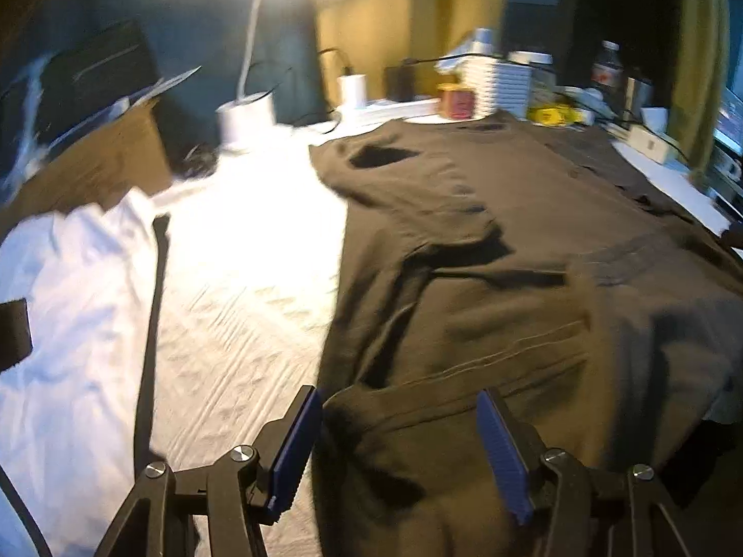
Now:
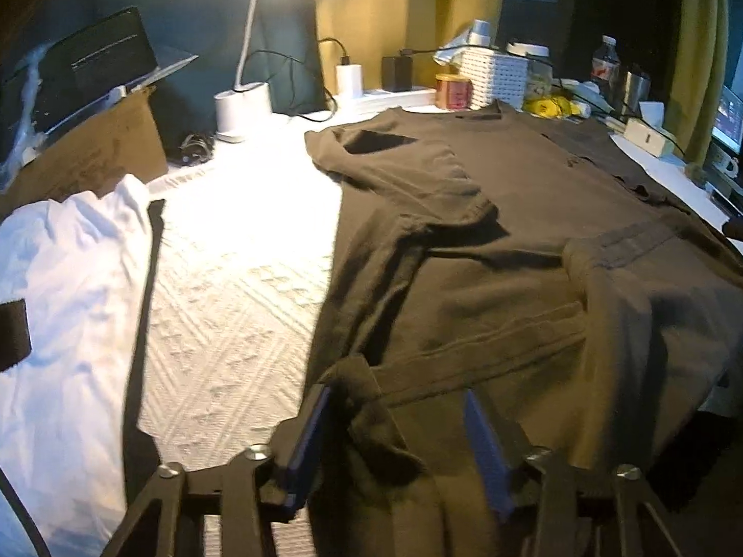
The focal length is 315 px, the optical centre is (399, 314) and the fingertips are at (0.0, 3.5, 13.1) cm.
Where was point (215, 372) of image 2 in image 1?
[224, 394]
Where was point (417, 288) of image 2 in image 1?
[422, 309]
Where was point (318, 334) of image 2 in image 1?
[325, 358]
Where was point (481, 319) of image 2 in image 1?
[485, 341]
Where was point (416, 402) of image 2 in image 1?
[420, 425]
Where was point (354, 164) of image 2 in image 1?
[358, 179]
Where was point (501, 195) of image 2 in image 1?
[504, 209]
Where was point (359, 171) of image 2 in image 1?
[362, 188]
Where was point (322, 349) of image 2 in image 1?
[329, 373]
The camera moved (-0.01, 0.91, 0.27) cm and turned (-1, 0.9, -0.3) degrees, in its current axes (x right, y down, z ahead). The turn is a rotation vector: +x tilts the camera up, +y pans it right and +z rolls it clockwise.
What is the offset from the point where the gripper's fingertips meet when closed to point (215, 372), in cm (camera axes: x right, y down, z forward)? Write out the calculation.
Same point in image 1: (224, 394)
Lens distortion: too large to triangulate
Estimated depth ≈ 14.3 cm
Right of the camera ≈ -9.6 cm
Down from the camera ≈ 3.1 cm
From the fingertips = (right, down, depth) - fingertips = (-9.6, 3.1, 14.3) - (0.0, 3.5, 13.1) = (-9.6, -0.4, 1.2) cm
Between the fingers? no
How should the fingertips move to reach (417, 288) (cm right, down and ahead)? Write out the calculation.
Same point in image 1: (422, 309)
Lens distortion: small
Corrected for the turn = (422, 309) rotated by (1, -0.9, 0.3) degrees = (417, 304)
Disparity in y = 304 - 288 = 16 px
Pixels from centre = 304 - 314 = -10 px
Depth = (focal length * move down - pixels from centre * move ahead) / disparity = (315 * 0.91 - (-10) * 0.27) / 16 = (286.65 - (-2.7)) / 16 = 289.35 / 16 = 18.1 cm
Right of the camera = (x - centre x) * depth / focal length = (417 - 399) * 18.1 / 315 = 1.0 cm
Down from the camera = (y - centre y) * depth / focal length = (288 - 314) * 18.1 / 315 = -1.5 cm
From the fingertips = (right, down, depth) - fingertips = (1.0, -1.5, 18.1) - (0.0, 3.5, 13.1) = (1.0, -5.0, 5.0) cm
Between the fingers? no
